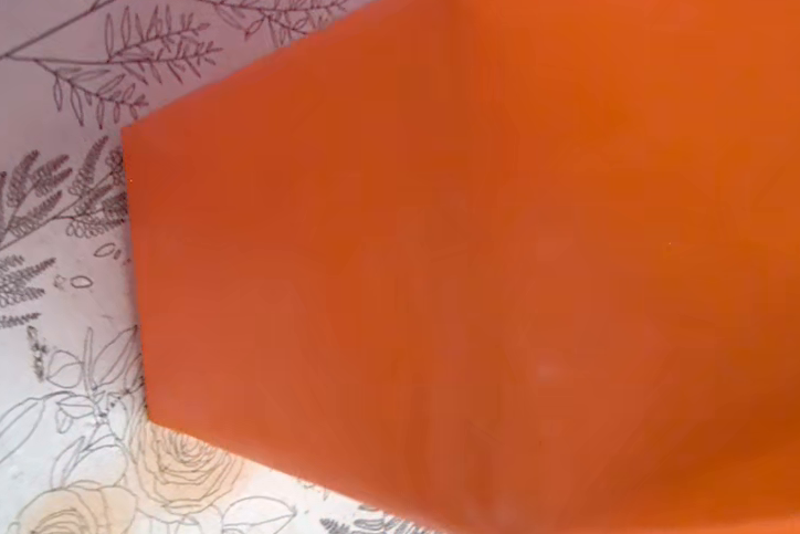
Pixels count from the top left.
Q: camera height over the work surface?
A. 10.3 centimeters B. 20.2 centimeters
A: B.
